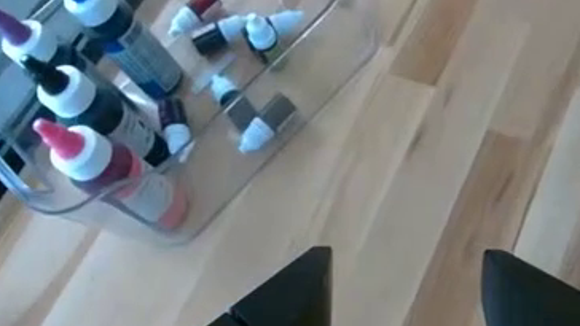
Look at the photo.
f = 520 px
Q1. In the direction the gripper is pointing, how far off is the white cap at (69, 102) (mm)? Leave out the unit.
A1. 195

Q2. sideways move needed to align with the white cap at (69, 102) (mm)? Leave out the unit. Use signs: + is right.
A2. -182

